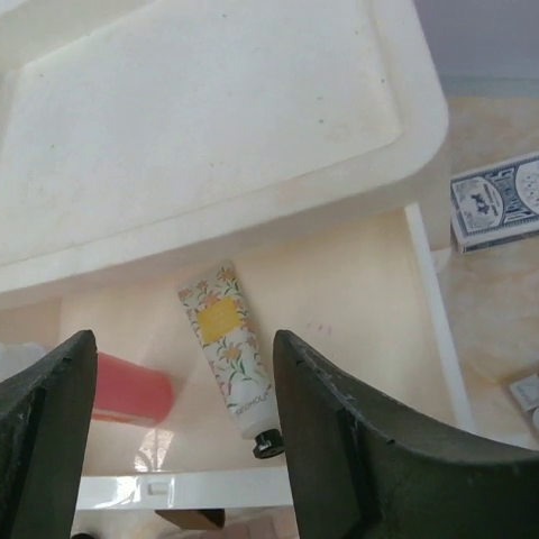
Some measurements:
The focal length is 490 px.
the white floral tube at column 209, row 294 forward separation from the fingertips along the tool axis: 9 centimeters
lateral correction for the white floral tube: right
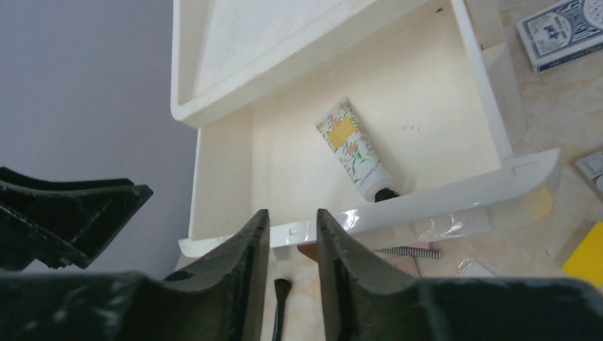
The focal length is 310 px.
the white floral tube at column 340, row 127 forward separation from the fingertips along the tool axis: 12 centimeters
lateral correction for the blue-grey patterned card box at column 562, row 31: right
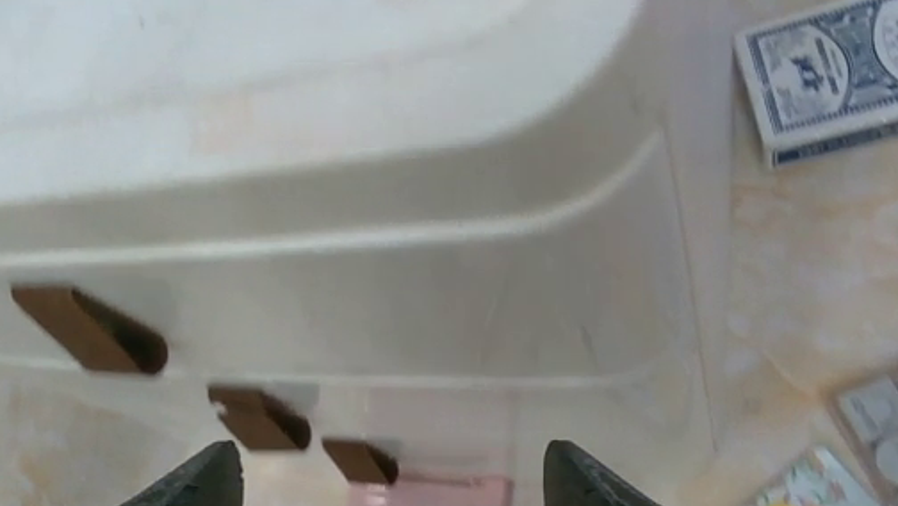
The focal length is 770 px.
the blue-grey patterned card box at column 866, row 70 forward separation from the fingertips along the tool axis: 22 centimeters
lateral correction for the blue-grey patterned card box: right
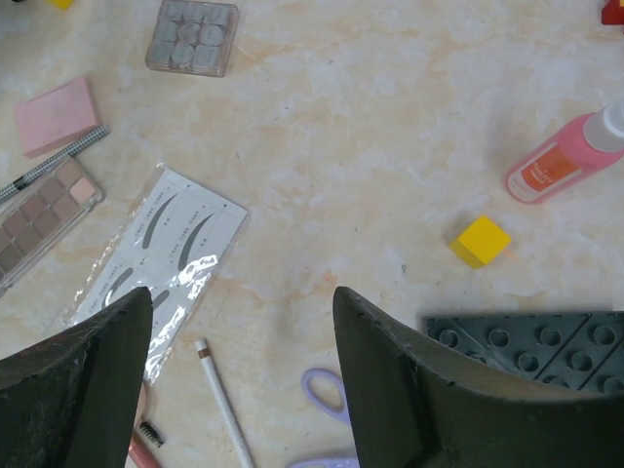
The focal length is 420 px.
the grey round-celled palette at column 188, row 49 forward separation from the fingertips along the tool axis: 28 centimeters
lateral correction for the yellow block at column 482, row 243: right
